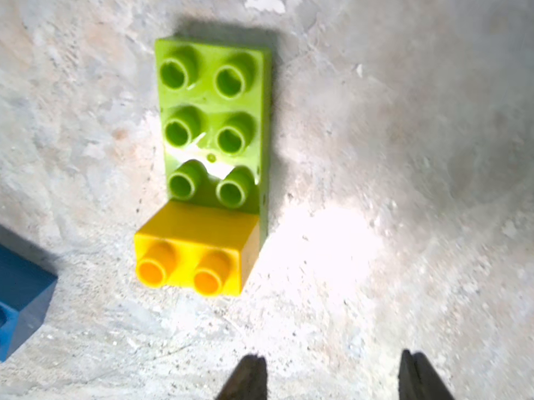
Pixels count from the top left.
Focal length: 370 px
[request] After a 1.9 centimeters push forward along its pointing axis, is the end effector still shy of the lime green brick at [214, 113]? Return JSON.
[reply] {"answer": true}
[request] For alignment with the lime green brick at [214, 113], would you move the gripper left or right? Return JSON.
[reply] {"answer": "left"}
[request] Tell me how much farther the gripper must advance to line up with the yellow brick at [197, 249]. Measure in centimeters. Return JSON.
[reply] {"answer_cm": 2.1}
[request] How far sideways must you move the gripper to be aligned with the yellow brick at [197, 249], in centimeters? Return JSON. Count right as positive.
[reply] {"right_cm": -3.6}
